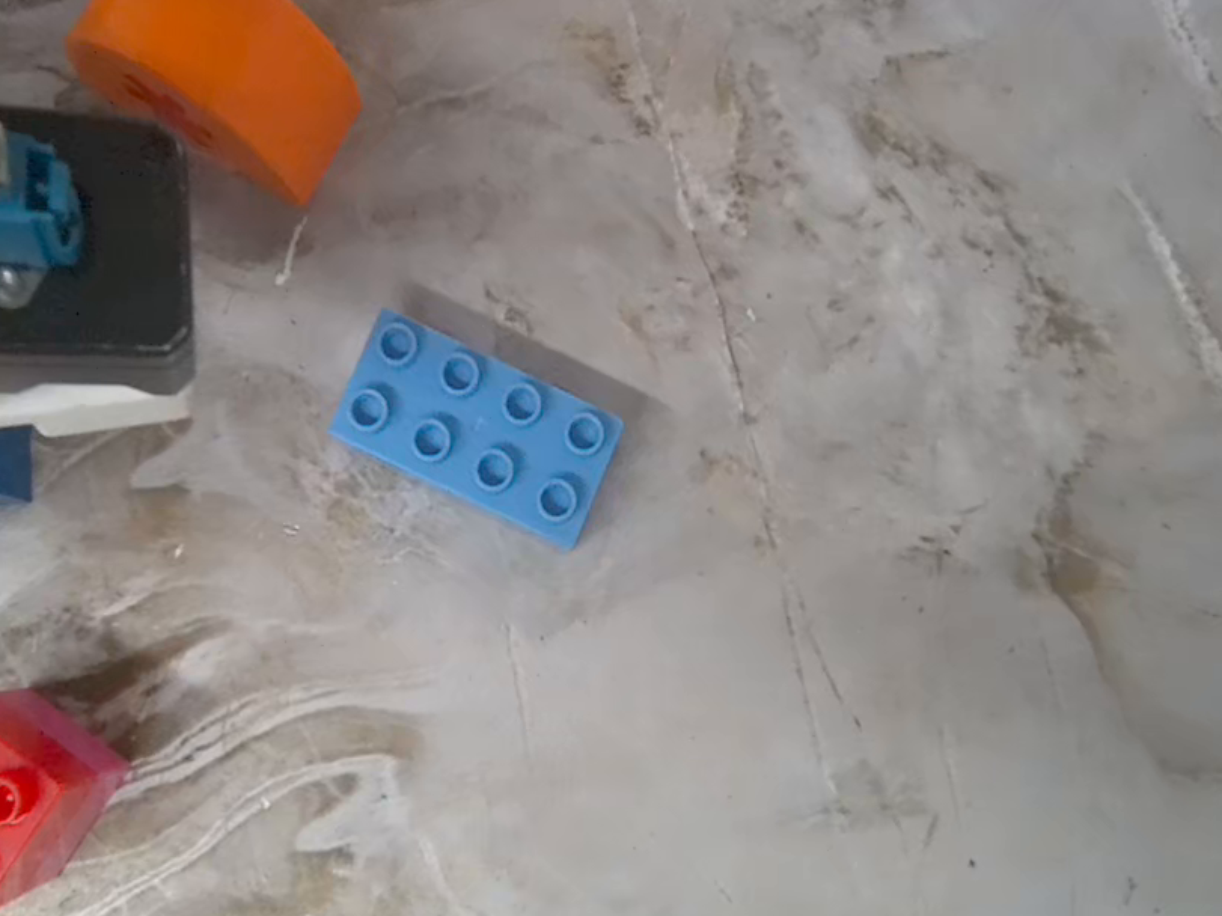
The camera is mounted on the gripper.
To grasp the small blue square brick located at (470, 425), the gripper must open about 3.2cm.
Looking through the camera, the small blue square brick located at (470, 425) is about 24.1cm away.
